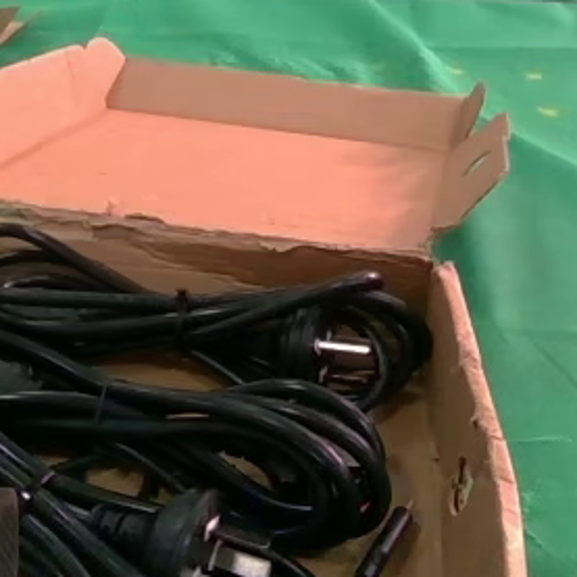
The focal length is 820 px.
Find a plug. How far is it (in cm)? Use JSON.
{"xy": [180, 544], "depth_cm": 23.2}
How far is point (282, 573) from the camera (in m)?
0.249
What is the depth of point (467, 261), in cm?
40.4
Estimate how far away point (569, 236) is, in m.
0.423
